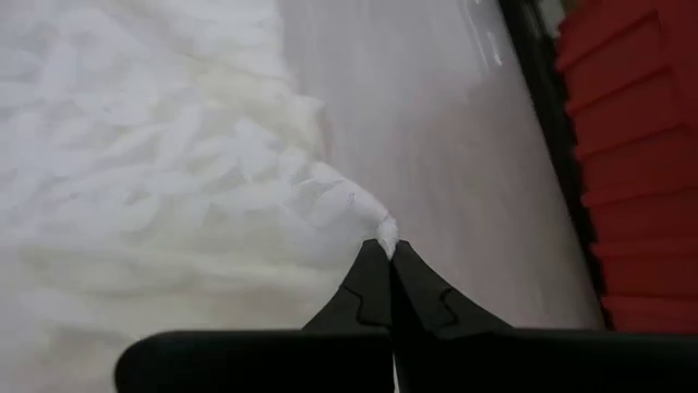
how far apart the spot at pixel (657,169) and the spot at pixel (38,216)
Give it in centimeters. Just the number.
29.8

What's the 3D distance the spot at pixel (562,305) to the spot at pixel (213,295)? Give it in centimeters. Just the number.
21.7

From where the camera stands, is the spot at pixel (38,216) or the spot at pixel (255,22) closer?
spot at pixel (38,216)

